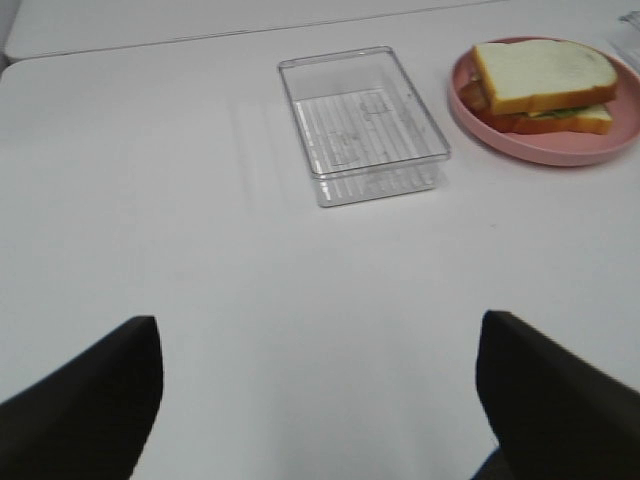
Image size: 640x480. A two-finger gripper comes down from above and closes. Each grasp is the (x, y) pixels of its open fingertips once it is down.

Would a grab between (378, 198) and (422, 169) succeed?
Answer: No

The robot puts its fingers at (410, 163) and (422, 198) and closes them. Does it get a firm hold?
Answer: Yes

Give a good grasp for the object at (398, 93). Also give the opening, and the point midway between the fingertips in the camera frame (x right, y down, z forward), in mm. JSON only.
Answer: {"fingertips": [[393, 128], [440, 121]], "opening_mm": 51, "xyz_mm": [104, -98, 519]}

